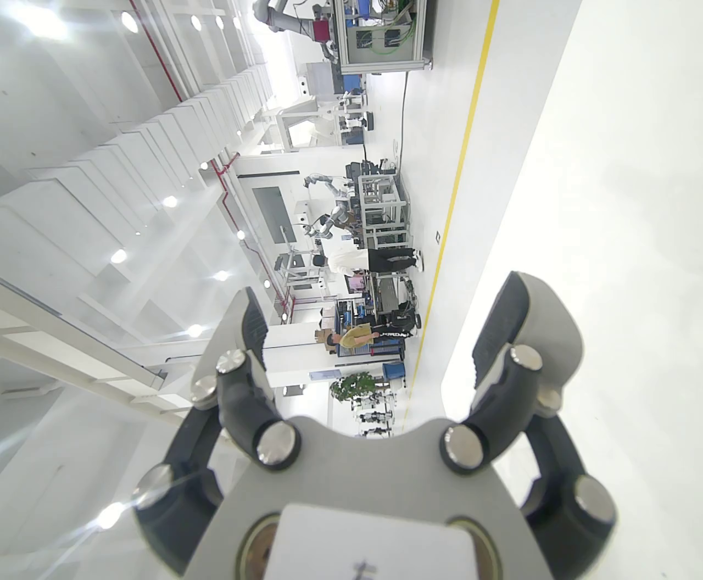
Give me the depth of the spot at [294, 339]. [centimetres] 624.4 centimetres
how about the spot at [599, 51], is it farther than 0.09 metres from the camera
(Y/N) Y
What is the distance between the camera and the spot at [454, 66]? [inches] 79.3 inches
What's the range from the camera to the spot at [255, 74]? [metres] 6.036 metres
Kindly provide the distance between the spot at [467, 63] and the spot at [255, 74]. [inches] 255.3 inches
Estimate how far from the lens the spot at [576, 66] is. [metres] 0.255 metres
